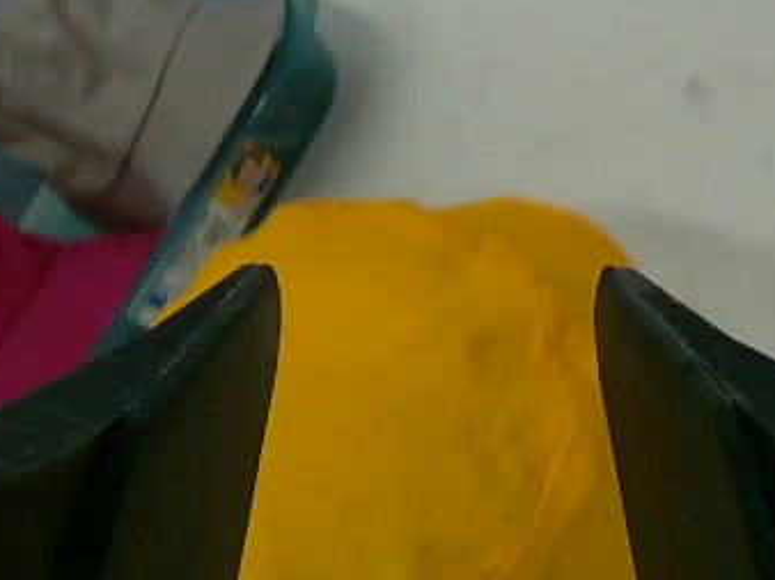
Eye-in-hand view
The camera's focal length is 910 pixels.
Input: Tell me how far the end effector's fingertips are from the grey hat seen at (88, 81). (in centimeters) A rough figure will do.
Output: 42 centimeters
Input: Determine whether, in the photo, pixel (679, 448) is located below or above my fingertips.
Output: below
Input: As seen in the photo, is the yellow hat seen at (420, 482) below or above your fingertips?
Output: below
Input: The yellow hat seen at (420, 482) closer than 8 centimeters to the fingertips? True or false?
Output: false
